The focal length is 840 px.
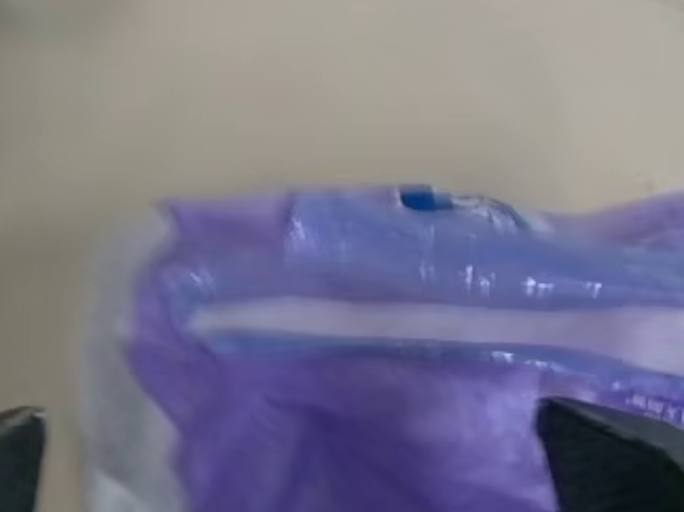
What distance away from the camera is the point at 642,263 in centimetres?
15.0

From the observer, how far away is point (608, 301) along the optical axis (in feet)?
0.45

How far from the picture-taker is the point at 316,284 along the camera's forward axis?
0.13 meters

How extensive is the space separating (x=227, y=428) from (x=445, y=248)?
45 millimetres

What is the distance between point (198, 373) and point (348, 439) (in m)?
0.02

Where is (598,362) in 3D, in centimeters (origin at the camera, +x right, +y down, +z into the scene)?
(3.9, 1.7, 13.5)

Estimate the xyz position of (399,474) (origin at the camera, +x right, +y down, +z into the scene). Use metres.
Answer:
(0.007, 0.029, 0.111)

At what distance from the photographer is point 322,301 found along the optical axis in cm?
12.7

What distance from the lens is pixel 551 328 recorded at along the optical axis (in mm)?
130

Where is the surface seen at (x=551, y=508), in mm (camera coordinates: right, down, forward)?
(26, 32, 108)

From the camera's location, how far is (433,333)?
0.12m

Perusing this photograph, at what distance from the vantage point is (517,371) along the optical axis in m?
0.12

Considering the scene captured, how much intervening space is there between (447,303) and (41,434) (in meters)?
0.06

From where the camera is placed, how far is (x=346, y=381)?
117mm

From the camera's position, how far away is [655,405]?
0.13 m
